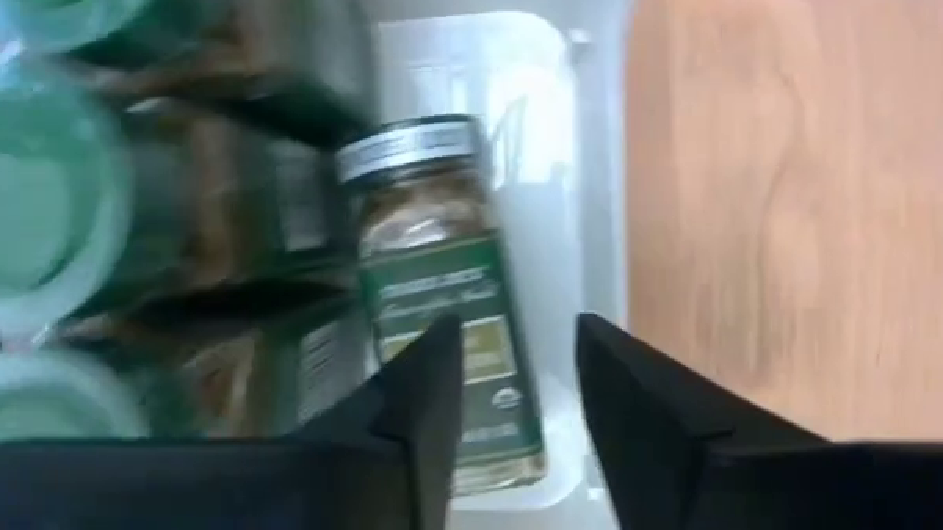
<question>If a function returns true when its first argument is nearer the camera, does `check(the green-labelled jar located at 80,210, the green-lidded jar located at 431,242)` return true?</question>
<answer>yes</answer>
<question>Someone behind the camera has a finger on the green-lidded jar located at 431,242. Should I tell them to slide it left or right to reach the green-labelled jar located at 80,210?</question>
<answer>left</answer>
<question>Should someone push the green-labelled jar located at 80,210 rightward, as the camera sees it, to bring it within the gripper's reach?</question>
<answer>yes</answer>
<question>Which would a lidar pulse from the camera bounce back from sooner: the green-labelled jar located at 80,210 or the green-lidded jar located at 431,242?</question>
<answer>the green-labelled jar</answer>
